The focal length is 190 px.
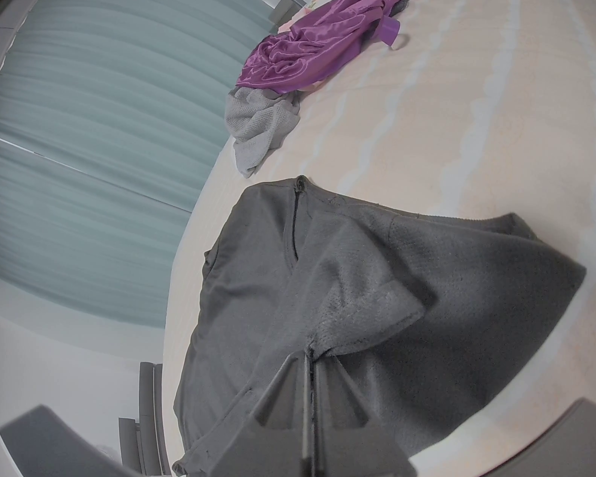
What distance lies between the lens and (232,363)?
7.69 inches

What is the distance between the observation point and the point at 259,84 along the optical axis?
0.900ft

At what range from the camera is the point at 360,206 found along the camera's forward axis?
0.130 m

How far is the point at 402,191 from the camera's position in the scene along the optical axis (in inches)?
4.49

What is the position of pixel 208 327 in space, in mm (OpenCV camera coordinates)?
(-141, 137, 272)

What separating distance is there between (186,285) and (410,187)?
65.8 centimetres

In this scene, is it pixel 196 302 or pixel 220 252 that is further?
pixel 196 302

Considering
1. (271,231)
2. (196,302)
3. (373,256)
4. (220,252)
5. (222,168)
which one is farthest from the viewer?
(222,168)

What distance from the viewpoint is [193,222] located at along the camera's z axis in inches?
36.22

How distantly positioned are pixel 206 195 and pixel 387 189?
91.3 centimetres

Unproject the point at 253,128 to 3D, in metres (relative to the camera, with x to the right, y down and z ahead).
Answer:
(-0.075, -0.183, 0.300)

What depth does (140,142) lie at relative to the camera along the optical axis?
1.108 metres

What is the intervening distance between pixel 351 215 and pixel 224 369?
229mm

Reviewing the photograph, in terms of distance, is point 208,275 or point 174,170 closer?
point 208,275

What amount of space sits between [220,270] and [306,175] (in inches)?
7.30

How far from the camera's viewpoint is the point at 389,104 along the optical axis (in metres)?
0.145

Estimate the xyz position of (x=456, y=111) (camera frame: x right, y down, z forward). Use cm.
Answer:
(10.4, -8.7, 9.4)

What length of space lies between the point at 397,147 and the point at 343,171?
5.1 cm

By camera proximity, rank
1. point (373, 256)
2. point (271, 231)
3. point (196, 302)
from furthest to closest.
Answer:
1. point (196, 302)
2. point (271, 231)
3. point (373, 256)

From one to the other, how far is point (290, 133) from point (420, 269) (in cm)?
28.5

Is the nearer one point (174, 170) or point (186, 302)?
point (186, 302)

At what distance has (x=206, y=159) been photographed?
1.364 meters

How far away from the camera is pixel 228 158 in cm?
68.2
